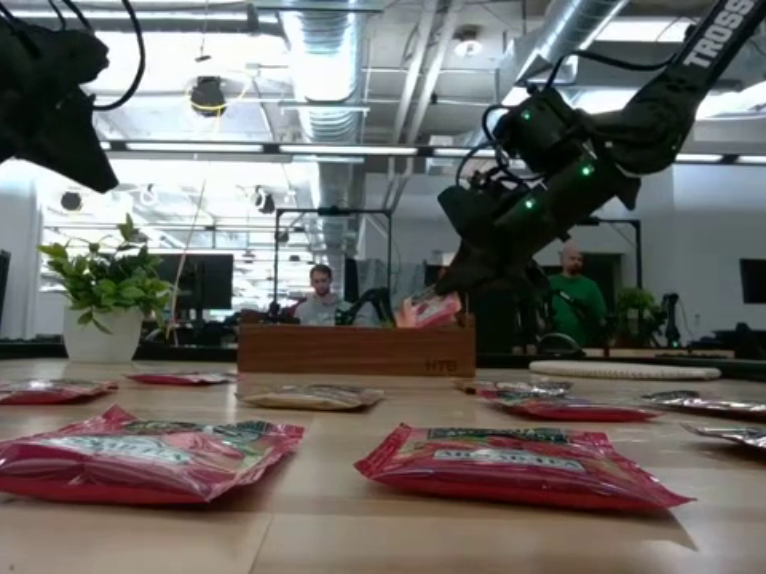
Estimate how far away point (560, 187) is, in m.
0.501
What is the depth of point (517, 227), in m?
0.520
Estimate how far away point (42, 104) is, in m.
0.384
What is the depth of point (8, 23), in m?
0.413
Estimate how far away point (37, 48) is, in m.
0.424
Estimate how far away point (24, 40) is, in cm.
42.4
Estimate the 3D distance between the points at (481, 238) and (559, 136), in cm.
13.2
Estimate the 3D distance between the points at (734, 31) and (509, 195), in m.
0.225
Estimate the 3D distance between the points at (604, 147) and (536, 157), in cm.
8.1
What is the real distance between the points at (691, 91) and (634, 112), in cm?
4.8
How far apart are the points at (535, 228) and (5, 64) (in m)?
0.481
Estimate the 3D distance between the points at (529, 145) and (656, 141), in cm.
11.0
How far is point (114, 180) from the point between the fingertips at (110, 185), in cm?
1.1
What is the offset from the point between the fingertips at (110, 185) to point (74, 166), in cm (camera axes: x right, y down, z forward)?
-2.8, -1.5, -1.2
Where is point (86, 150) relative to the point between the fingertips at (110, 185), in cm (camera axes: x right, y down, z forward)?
-0.7, -2.4, -3.1
